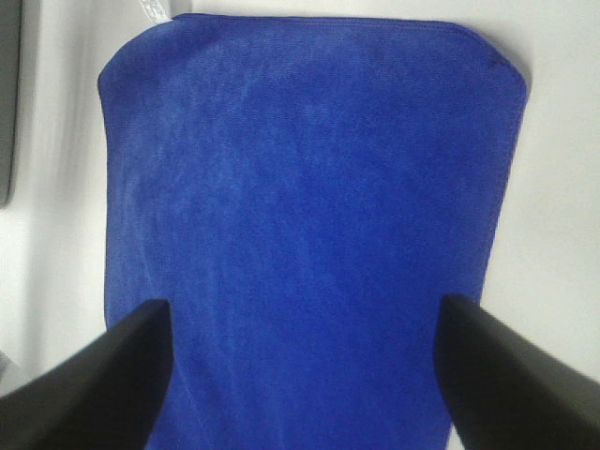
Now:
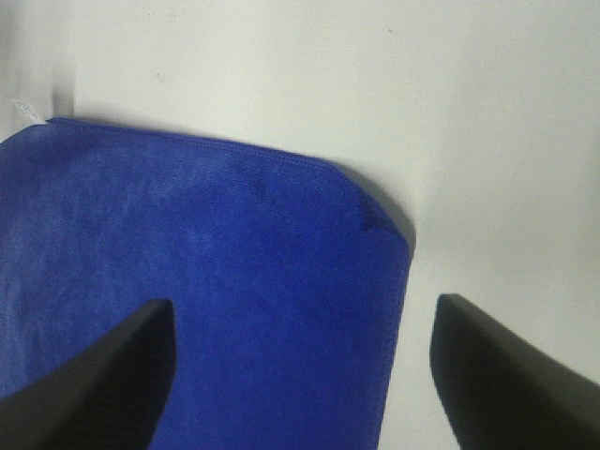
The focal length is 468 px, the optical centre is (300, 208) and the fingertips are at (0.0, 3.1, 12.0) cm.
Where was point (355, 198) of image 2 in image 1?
[474, 51]
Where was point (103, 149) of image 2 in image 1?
[222, 41]
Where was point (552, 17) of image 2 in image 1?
out of view
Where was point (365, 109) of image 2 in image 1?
out of view
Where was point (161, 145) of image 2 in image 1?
[280, 30]
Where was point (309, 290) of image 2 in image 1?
[424, 142]
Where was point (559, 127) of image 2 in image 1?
out of view
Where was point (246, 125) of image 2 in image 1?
out of view
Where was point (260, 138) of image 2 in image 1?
[378, 11]
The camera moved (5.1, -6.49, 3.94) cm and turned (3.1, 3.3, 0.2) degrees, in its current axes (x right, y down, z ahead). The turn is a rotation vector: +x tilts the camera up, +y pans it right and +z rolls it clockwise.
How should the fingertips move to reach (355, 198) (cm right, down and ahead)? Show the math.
Match in image 1: (474, 51)
Lens distortion: small
Without the rotation = (474, 51) rotated by (-3.1, -3.3, -0.2) degrees = (441, 81)
Parallax in y = 81 - 198 = -117 px
Pixels from centre = 81 - 208 = -127 px
Depth = (focal length * move down - pixels from centre * move ahead) / parallax = (468 * (-6.49) - (-127) * 3.94) / (-117) = (-3037.32 - (-500.38)) / (-117) = -2536.94 / (-117) = 21.7 cm
Right of the camera = (x - centre x) * depth / focal length = (355 - 300) * 21.7 / 468 = 2.6 cm
Down from the camera = (y - centre y) * depth / focal length = (198 - 208) * 21.7 / 468 = -0.5 cm
Offset = (right, down, depth) - fingertips = (2.6, -0.5, 21.7) - (0.0, 3.1, 12.0) = (2.6, -3.6, 9.7) cm
Between the fingers? no
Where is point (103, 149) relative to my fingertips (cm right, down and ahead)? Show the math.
Match in image 1: (222, 41)
Lens distortion: small
Without the rotation = (222, 41) rotated by (-3.1, -3.3, -0.2) degrees = (195, 68)
Parallax in x = 195 - 103 = 92 px
Pixels from centre = 195 - 300 = -105 px
Depth = (focal length * move right - pixels from centre * move ahead) / parallax = (468 * 5.1 - (-105) * 3.94) / 92 = (2386.8 - (-413.7)) / 92 = 2800.5 / 92 = 30.4 cm
Right of the camera = (x - centre x) * depth / focal length = (103 - 300) * 30.4 / 468 = -12.8 cm
Down from the camera = (y - centre y) * depth / focal length = (149 - 208) * 30.4 / 468 = -3.8 cm
Offset = (right, down, depth) - fingertips = (-12.8, -3.8, 30.4) - (0.0, 3.1, 12.0) = (-12.8, -6.9, 18.4) cm
Between the fingers? no
